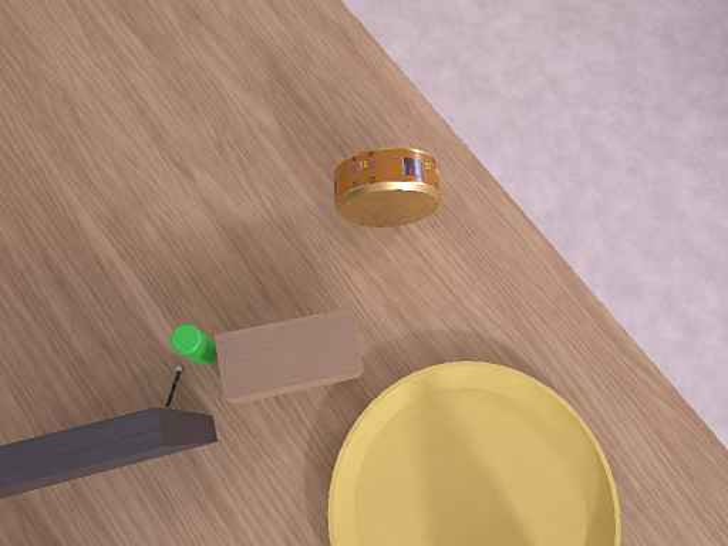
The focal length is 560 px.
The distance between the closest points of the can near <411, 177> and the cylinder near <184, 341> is 5.4 in.
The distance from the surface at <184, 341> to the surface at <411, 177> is 7.7 in.
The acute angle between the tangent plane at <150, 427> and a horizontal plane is 0°.
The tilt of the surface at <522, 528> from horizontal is 0°.
